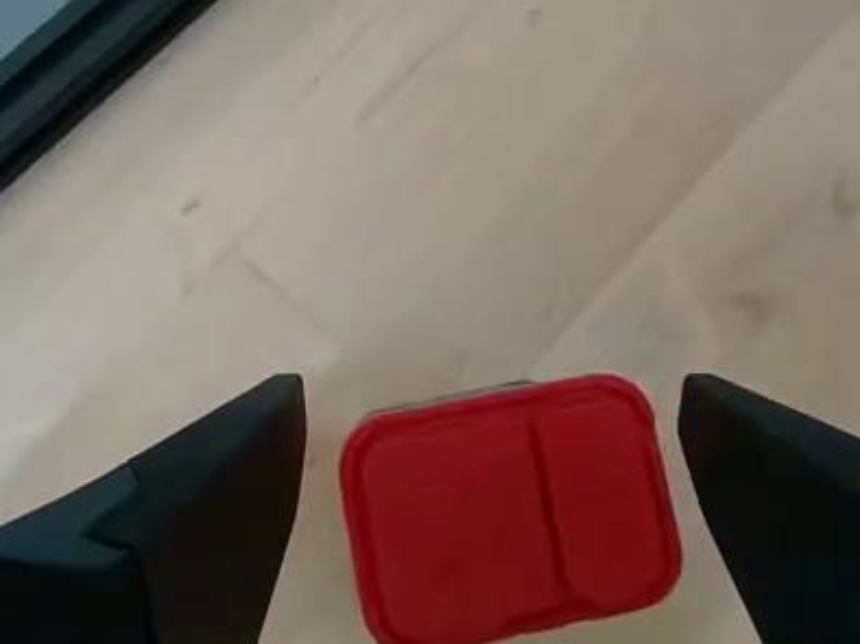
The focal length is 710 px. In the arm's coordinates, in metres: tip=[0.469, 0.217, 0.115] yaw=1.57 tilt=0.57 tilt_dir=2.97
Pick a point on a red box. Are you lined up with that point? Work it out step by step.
Red box: at (503, 483)
Spot straight below the gripper: (460, 422)
Error right in the image ≈ 0.008 m
Error up in the image ≈ -0.012 m
Image right, in the arm's axes = (cos(yaw), sin(yaw)) = (cos(1.57), sin(1.57)) = (0.001, 1.000)
Image up, in the arm's axes = (-sin(yaw), cos(yaw)) = (-1.000, 0.001)
Move = error right × image right + error up × image up = 0.008 × (0.001, 1.000) + (-0.012) × (-1.000, 0.001) = (0.012, 0.008) m
Goal = tip + move = (0.469, 0.217) + (0.012, 0.008) = (0.481, 0.225) m
Length of the move = √(0.012² + 0.008²) = 0.014 m
Lined up (within 0.02 m)? 0.014 < 0.02, so yes
